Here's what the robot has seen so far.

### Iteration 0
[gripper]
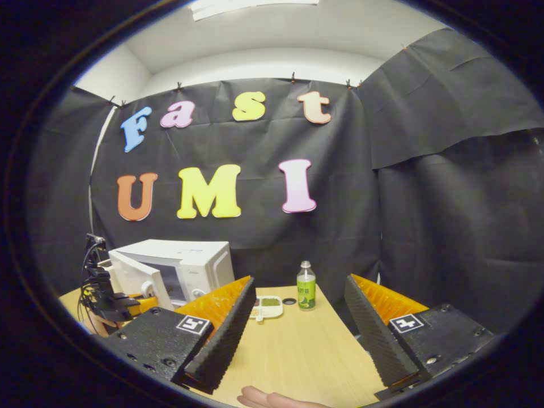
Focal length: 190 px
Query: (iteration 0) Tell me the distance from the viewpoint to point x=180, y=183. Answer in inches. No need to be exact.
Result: It's about 36 in away.
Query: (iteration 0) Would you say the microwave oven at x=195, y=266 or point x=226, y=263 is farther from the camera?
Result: My answer is point x=226, y=263.

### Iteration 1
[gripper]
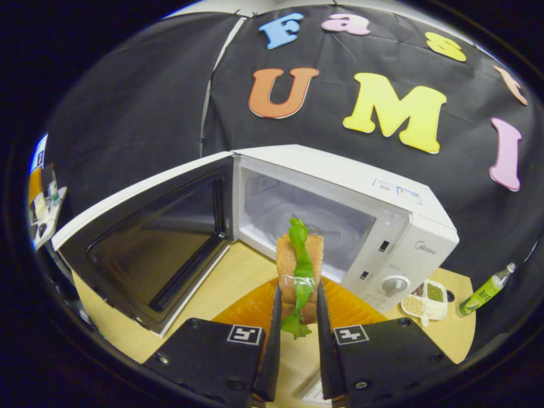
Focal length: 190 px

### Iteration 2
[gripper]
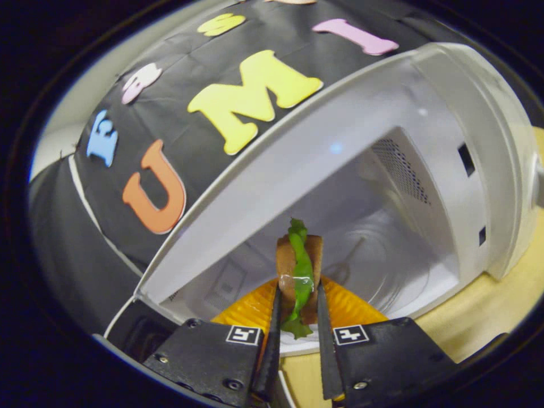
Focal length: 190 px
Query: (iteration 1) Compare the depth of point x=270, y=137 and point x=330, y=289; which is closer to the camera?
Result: point x=330, y=289
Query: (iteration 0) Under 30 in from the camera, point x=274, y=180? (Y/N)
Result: N
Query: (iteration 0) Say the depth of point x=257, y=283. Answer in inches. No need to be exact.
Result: Approximately 35 in.
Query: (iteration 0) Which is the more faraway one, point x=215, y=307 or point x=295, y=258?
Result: It's point x=295, y=258.
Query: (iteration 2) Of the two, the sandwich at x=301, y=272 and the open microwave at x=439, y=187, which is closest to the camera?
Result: The open microwave is in front.
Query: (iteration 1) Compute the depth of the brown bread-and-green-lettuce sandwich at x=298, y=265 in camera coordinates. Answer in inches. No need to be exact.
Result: Depth: 5 in.
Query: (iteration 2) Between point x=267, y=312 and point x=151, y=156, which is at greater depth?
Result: Point x=151, y=156 is further.
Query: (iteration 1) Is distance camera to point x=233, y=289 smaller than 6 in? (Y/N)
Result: N
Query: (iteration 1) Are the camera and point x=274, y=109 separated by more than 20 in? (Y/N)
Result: Y
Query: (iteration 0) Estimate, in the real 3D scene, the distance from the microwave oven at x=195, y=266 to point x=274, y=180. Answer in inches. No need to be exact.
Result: Close to 25 in.
